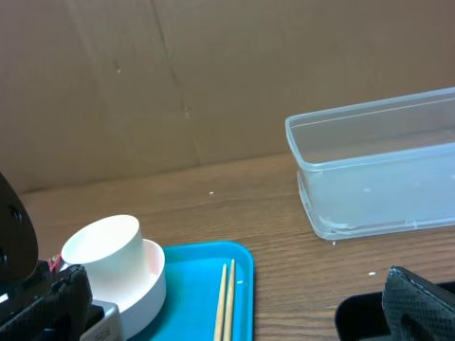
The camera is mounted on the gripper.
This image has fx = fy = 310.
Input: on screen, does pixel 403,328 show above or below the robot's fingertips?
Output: below
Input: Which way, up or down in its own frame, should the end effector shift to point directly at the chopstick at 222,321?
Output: down
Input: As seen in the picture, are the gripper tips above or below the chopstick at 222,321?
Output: above
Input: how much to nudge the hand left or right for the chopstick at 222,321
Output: 0.013 metres left
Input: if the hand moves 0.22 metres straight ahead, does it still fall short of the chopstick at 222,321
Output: no
